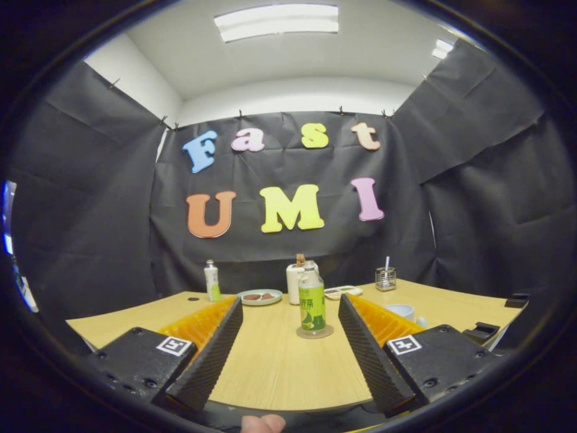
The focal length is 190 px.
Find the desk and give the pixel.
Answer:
[270,367]

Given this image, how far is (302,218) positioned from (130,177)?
3.540 ft

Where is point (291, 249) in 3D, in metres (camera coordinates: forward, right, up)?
(1.004, 0.014, -0.197)

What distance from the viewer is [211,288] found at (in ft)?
2.406

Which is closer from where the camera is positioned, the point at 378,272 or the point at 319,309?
the point at 319,309

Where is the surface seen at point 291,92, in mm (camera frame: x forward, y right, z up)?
(1480, 33, 1364)

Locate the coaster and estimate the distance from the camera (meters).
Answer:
(316, 334), 0.387 meters

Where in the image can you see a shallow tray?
(338,291)

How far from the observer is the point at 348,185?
110.0cm

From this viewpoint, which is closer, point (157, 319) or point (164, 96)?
point (157, 319)

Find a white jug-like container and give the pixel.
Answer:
(295, 282)

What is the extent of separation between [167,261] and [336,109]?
5.887ft

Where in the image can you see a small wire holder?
(385, 278)

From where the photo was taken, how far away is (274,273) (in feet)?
3.158

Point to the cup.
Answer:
(401, 311)

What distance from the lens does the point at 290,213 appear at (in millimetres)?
1070

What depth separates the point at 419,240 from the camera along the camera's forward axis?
97.9 cm

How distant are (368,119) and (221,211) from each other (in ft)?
4.339

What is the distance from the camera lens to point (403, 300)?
20.01 inches

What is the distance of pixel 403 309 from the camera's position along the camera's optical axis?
289 millimetres

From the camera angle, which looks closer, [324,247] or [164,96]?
[324,247]

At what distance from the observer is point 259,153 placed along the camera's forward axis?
1178mm

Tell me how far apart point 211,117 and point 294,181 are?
111.4cm
